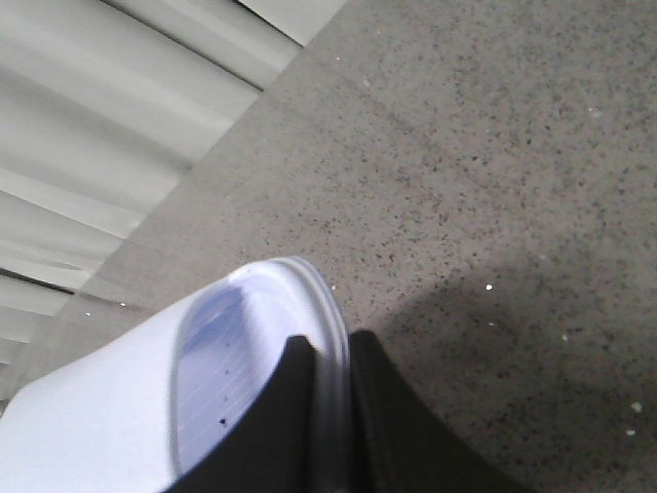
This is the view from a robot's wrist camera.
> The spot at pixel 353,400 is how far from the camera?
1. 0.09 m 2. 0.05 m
1
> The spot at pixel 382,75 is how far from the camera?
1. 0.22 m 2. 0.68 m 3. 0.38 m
3
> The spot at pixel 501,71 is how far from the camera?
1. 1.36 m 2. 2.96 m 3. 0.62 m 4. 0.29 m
4
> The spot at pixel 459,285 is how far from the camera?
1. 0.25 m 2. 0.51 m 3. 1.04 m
1
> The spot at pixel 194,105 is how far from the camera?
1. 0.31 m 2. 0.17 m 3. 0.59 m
3
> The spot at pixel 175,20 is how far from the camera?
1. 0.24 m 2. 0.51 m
2
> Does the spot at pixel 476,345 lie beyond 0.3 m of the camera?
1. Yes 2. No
2
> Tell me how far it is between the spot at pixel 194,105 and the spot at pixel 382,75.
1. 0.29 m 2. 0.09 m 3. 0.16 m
1
